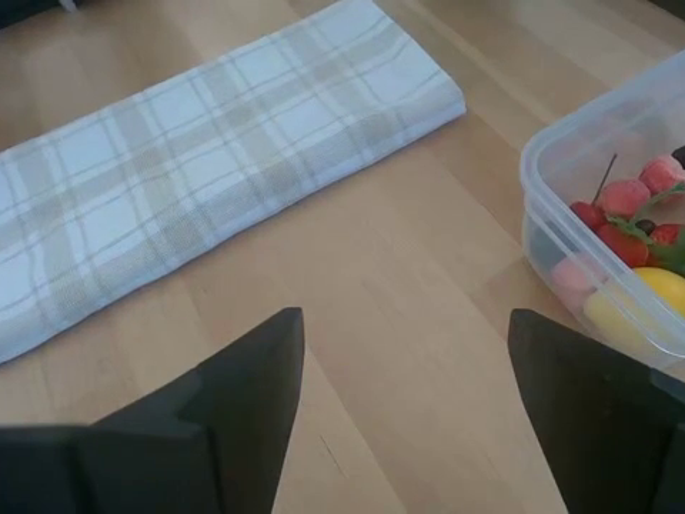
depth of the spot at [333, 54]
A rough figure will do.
36 cm

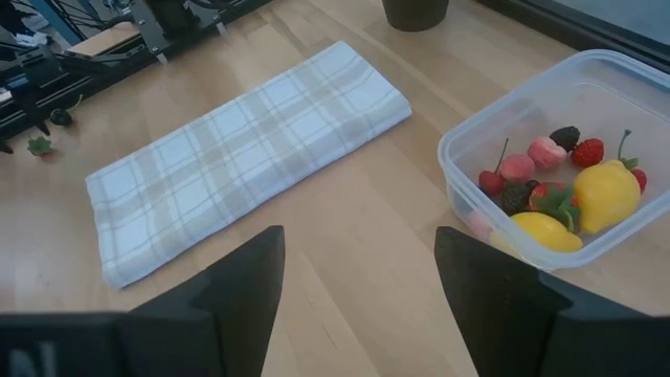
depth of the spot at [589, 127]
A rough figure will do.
31 cm

